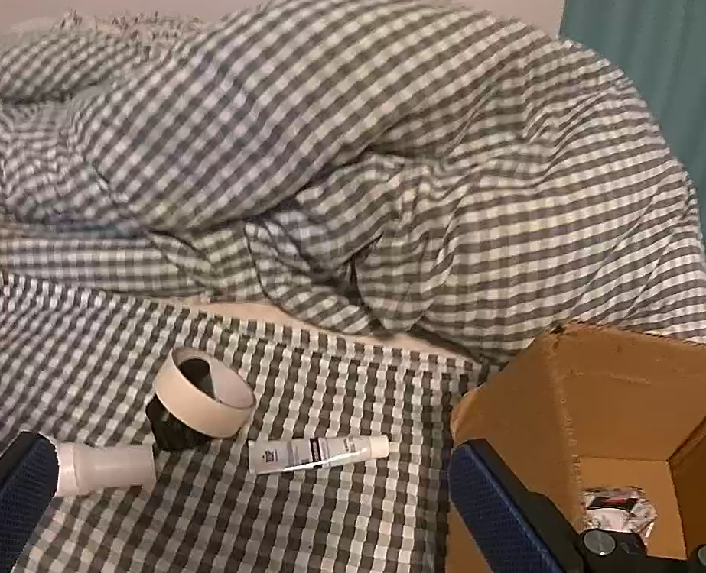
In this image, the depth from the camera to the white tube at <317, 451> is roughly 14.5 inches.
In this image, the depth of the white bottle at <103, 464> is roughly 11.7 inches.
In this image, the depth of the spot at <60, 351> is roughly 15.9 inches.
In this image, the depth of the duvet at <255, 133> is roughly 15.6 inches.
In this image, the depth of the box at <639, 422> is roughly 14.4 inches.
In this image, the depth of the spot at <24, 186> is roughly 15.9 inches.
